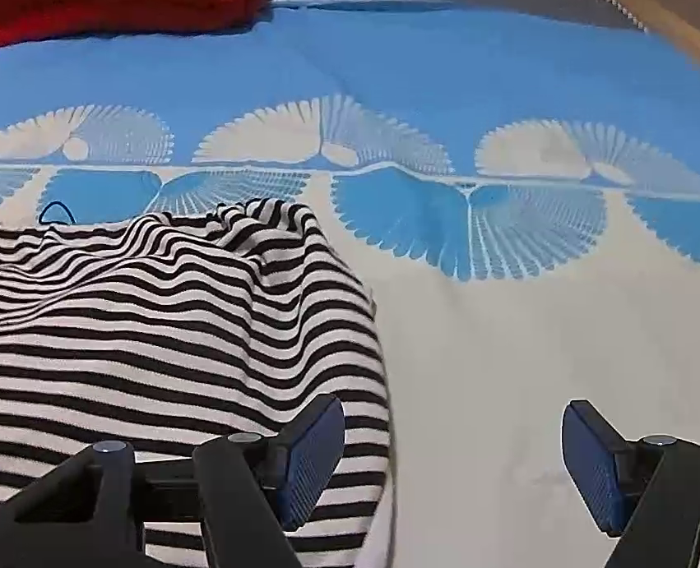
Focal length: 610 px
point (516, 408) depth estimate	36.9 cm
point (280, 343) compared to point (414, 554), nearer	point (414, 554)
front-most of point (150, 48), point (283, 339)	point (283, 339)
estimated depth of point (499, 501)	31.6 cm
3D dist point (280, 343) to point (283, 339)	0.3 cm
